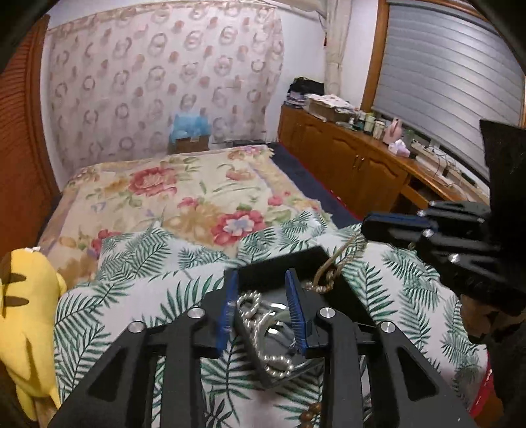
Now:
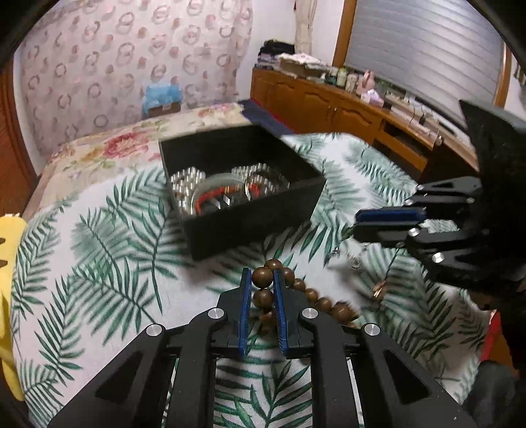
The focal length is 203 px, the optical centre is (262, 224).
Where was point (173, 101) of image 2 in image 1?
[202, 134]
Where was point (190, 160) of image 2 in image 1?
[251, 283]
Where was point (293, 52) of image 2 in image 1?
[322, 92]
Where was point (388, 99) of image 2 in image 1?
[414, 148]
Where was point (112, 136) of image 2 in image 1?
[138, 168]
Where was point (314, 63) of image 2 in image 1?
[343, 107]
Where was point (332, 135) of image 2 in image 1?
hidden
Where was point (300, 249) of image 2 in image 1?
hidden
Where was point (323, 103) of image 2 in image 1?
[351, 151]
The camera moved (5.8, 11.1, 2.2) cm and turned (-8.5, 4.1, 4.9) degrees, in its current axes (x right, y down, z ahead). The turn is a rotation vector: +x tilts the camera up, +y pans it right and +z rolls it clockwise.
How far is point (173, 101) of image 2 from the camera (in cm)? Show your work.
In image 1: (202, 134)
Lens distortion: too large to triangulate
Depth ≈ 144.7 cm
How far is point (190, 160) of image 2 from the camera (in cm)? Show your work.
In image 1: (251, 283)
Lens distortion: too large to triangulate
Depth ≈ 21.6 cm
